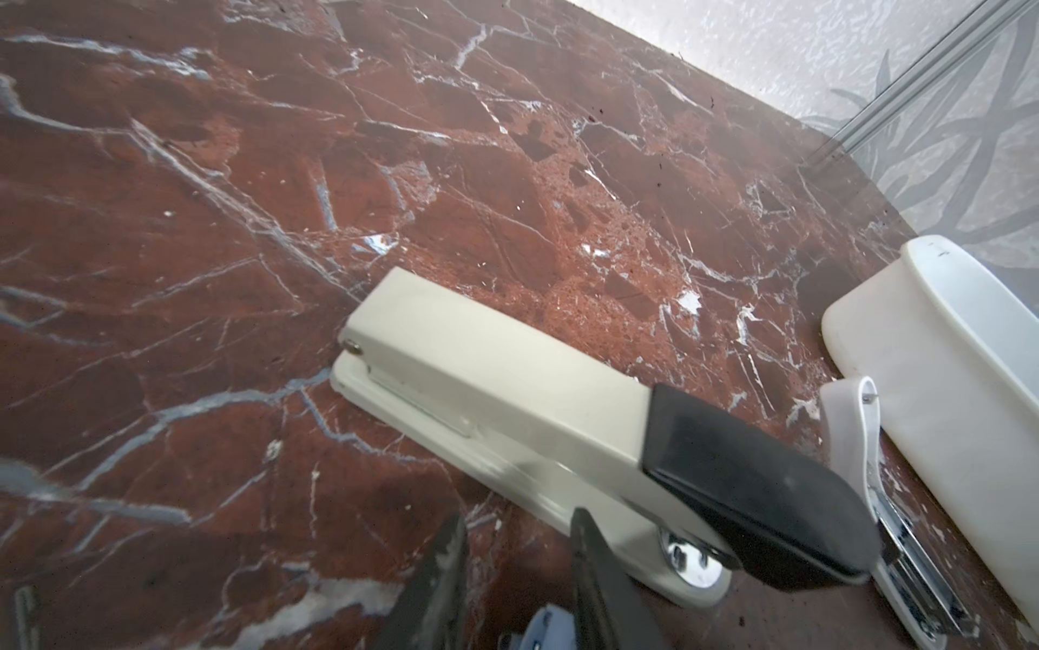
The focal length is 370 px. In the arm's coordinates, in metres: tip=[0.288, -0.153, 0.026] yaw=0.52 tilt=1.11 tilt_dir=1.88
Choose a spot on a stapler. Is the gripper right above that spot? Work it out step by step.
Stapler: at (705, 502)
Going straight down, the gripper lands at: (485, 543)
Gap right in the picture ~ 0.035 m
Gap up in the picture ~ 0.004 m
Picture right, in the arm's axes = (cos(yaw), sin(yaw)) = (cos(0.52), sin(0.52)) = (0.868, 0.497)
Picture up, in the arm's axes = (-sin(yaw), cos(yaw)) = (-0.497, 0.868)
Move = gap right * picture right + gap up * picture up = 0.035 * (0.868, 0.497) + 0.004 * (-0.497, 0.868) = (0.028, 0.021) m
New position = tip + move = (0.288, -0.153) + (0.028, 0.021) = (0.316, -0.132) m
Length of the move = sqrt(0.028**2 + 0.021**2) = 0.035 m
Lined up (within 0.02 m)? 0.035 >= 0.02, so no
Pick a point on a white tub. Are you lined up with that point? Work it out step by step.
White tub: at (928, 328)
Going straight down, the gripper lands at: (485, 543)
Gap right in the picture ~ 0.230 m
Gap up in the picture ~ 0.096 m
Picture right, in the arm's axes = (cos(yaw), sin(yaw)) = (cos(0.52), sin(0.52)) = (0.868, 0.497)
Picture up, in the arm's axes = (-sin(yaw), cos(yaw)) = (-0.497, 0.868)
Move = gap right * picture right + gap up * picture up = 0.230 * (0.868, 0.497) + 0.096 * (-0.497, 0.868) = (0.152, 0.198) m
New position = tip + move = (0.288, -0.153) + (0.152, 0.198) = (0.440, 0.045) m
Length of the move = sqrt(0.152**2 + 0.198**2) = 0.250 m
Lined up (within 0.02 m)? 0.250 >= 0.02, so no
